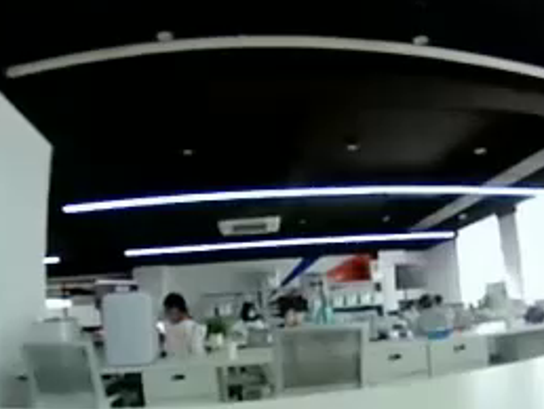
[request] Is pixel (391,357) out past 3 m from the camera? Write 1 for yes and 0 for no.
[reply] 0
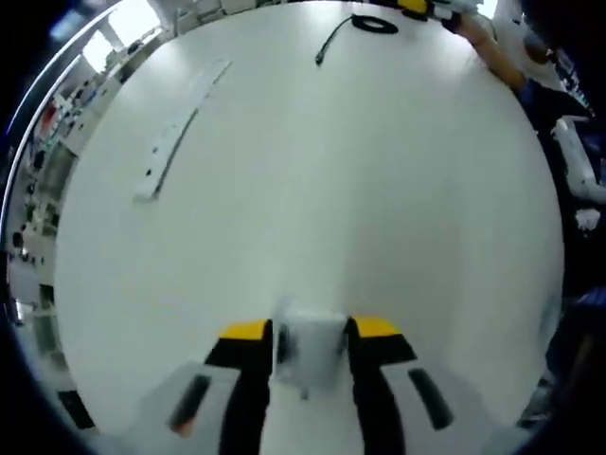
[request] Is pixel (232,312) out past 0.07 m from the camera? Write 1 for yes and 0 for no.
[reply] 1
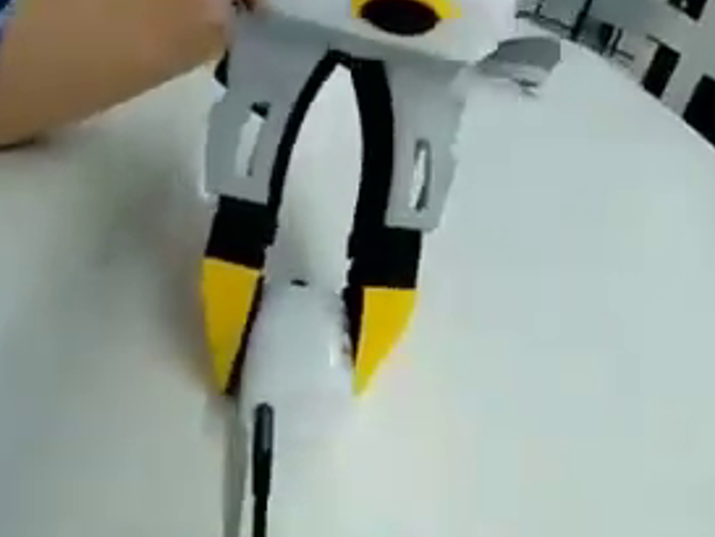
[request] Is pixel (614,48) out past 7.6 m from the camera? Write 1 for yes and 0 for no.
[reply] 0
